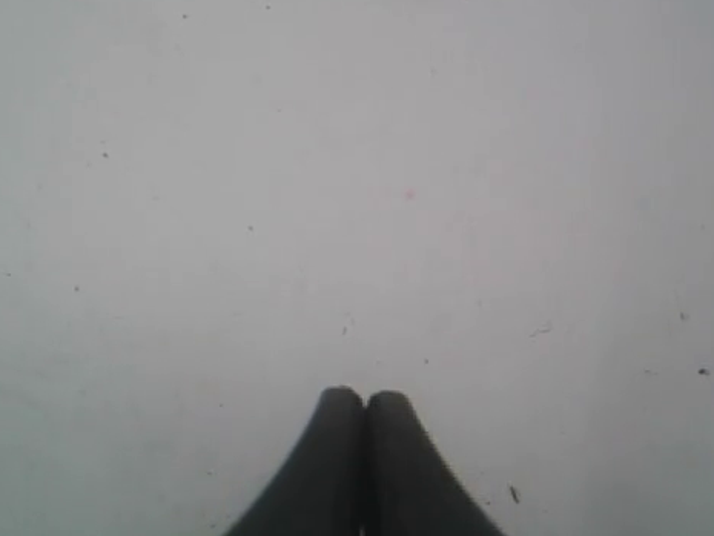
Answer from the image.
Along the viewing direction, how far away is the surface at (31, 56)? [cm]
26.9
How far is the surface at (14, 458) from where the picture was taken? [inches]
9.5
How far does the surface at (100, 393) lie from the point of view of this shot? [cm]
24.7
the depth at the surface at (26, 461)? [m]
0.242
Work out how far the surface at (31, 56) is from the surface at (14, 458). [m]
0.138
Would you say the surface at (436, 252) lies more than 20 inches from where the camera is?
no
